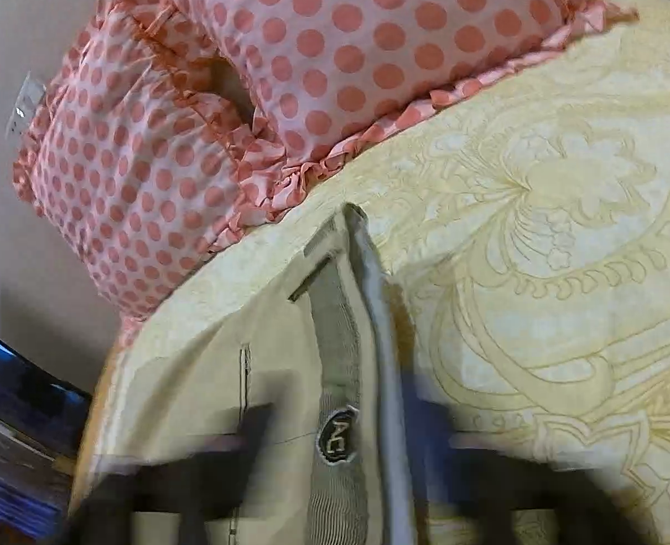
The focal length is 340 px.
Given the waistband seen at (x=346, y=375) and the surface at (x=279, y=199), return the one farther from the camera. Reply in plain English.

Given the waistband seen at (x=346, y=375) and the surface at (x=279, y=199), the farther one from the lens is the surface at (x=279, y=199).

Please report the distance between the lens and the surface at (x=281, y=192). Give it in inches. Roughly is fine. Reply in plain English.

From where the picture was taken, the surface at (x=281, y=192) is about 14 in away.

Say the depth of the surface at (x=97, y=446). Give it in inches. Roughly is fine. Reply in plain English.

The camera's distance to the surface at (x=97, y=446) comes out to 17 in.

